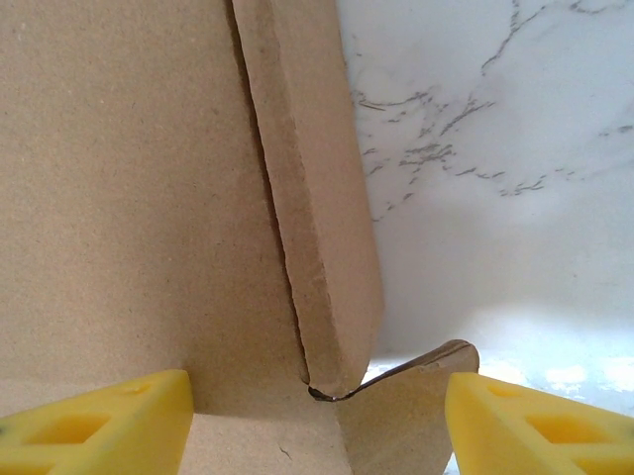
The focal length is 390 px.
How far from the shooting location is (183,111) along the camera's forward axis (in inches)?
3.36

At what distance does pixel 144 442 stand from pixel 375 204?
8.4 cm

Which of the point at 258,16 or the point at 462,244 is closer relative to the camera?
the point at 258,16

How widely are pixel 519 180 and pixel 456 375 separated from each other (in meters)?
0.054

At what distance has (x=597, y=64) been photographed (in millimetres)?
92

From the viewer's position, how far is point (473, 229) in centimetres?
11.0

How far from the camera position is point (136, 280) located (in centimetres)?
10.2

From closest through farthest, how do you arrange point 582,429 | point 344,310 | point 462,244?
1. point 582,429
2. point 344,310
3. point 462,244

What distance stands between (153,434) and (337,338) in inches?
1.60

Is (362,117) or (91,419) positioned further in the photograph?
(362,117)

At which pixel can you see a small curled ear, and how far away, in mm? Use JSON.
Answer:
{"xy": [420, 391], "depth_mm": 99}

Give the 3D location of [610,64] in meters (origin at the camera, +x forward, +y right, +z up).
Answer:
(0.091, 0.069, 0.042)

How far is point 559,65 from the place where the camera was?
0.095m

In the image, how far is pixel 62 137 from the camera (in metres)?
0.100

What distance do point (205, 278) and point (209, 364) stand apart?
0.077 ft

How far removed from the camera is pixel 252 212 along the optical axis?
0.085 m

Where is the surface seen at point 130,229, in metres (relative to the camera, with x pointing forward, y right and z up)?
(0.099, -0.048, 0.003)

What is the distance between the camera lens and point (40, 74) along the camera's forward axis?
97 millimetres
